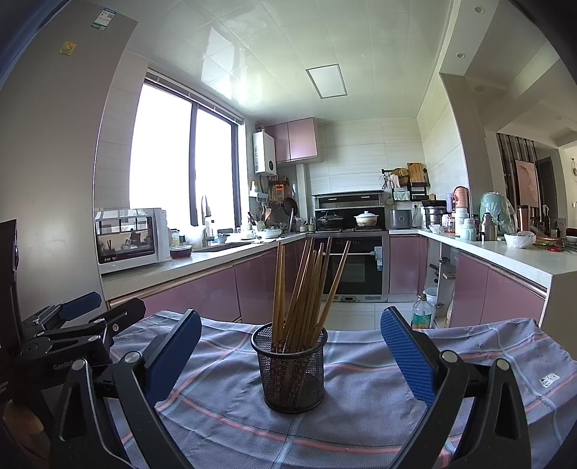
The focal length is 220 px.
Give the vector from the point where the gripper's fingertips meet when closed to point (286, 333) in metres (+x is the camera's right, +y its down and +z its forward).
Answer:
(-0.006, 0.073, 0.147)

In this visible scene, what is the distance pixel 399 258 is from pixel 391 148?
1.480m

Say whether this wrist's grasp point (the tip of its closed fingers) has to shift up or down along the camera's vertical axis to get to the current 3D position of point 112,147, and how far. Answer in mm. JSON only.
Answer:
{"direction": "up", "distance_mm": 645}

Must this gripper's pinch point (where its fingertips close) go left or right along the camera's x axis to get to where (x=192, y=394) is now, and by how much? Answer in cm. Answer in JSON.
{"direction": "left", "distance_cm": 13.9}

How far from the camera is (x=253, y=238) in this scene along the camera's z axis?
2098 mm

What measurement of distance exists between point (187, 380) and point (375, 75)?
2.424m

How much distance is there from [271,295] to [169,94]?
1.942m

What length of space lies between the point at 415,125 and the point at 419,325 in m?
2.524

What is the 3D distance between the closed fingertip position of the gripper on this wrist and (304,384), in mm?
150

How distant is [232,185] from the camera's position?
8.000 feet

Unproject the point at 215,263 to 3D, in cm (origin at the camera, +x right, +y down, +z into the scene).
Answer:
(-36.3, 6.4, 103.1)

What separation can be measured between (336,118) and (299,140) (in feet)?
2.013

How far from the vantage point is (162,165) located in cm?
143.5

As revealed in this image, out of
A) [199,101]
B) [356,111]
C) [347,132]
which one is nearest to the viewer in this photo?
[199,101]

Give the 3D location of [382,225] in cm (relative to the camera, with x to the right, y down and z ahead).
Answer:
(111.5, -29.7, 249.3)

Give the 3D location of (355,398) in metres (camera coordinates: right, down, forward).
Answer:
(0.085, 0.193, 0.233)

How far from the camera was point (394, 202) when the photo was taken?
2.540 meters

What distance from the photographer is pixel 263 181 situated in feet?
8.830

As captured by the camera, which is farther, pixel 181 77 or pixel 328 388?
pixel 181 77

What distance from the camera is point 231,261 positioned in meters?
1.171

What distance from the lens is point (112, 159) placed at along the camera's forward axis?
0.908m

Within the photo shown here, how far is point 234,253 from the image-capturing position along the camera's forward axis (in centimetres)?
118.3

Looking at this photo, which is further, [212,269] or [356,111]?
[356,111]

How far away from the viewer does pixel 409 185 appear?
2441 millimetres

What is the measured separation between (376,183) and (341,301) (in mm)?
1560

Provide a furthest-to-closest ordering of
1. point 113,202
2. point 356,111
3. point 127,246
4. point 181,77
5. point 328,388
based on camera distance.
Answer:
point 356,111 > point 181,77 > point 113,202 > point 127,246 > point 328,388

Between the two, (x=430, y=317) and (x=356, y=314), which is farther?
(x=356, y=314)
